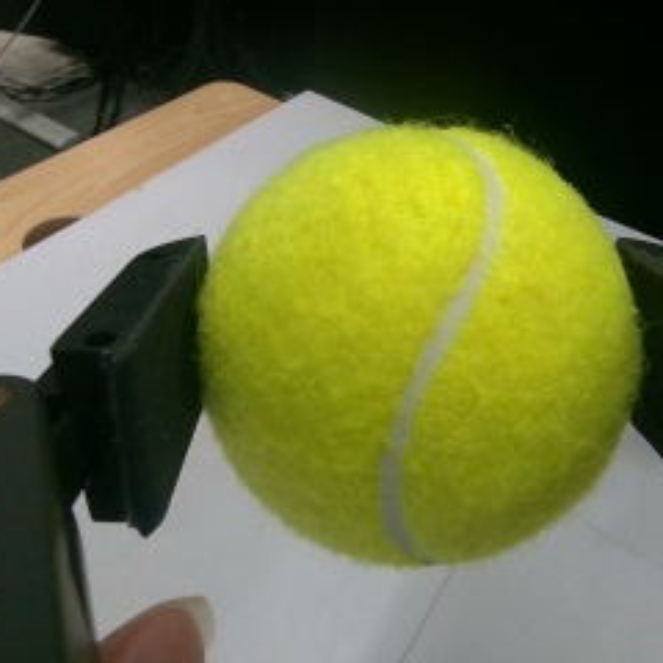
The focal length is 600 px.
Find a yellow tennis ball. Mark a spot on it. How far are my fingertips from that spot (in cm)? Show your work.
Where the fingertips would meet: at (396, 305), depth ≈ 10.8 cm
Yellow tennis ball: at (421, 349), depth ≈ 7.8 cm
Forward = object depth − fingertip depth = 7.8 − 10.8 = -3.0 cm
Right of the fingertips ≈ 0.2 cm
Down from the fingertips ≈ 0.7 cm
Total distance = √(forward² + right² + down²) = √((-3.0)² + 0.2² + 0.7²) = 3.1 cm
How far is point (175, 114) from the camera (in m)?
0.53
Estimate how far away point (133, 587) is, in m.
0.23
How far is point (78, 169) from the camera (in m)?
0.46
